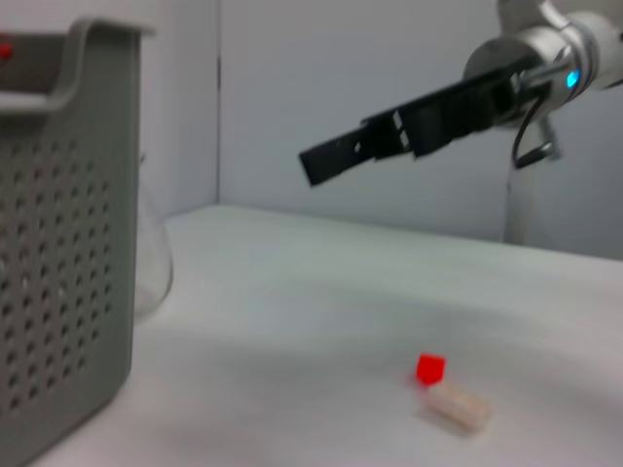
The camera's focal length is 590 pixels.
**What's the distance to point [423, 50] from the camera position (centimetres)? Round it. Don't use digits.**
seventy-two centimetres

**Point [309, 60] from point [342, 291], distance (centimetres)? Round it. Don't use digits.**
thirty-eight centimetres

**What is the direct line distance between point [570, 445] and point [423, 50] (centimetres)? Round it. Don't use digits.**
fifty-three centimetres

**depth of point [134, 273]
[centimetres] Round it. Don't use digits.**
thirty-one centimetres

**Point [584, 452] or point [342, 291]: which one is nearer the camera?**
point [584, 452]

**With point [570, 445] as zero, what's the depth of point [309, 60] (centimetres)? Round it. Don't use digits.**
forty-six centimetres

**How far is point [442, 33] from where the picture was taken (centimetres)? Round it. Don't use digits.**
seventy-one centimetres

